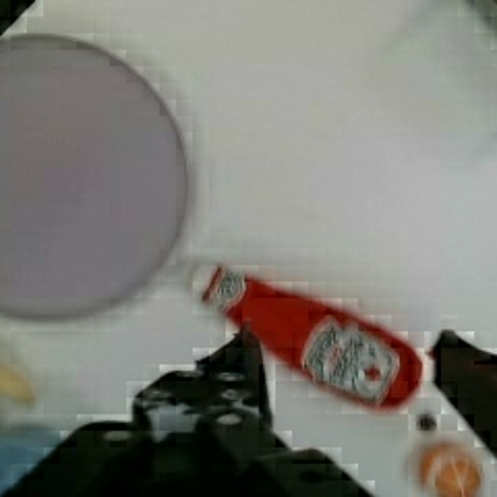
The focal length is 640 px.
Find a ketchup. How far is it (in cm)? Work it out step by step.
Pixel: (311, 336)
Opposite edges: (210, 286), (414, 388)
Apparent span = √((414 - 210)² + (388 - 286)²) = 228 px
Physical span ≈ 18.2 cm
Distance from the camera = focal length × physical span / apparent span = 640 × 18.2 / 228 = 51.1 cm
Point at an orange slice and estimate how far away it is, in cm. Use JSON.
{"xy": [448, 469], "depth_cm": 53.7}
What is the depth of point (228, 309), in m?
0.523
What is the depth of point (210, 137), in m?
0.559
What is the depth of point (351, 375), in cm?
50.9
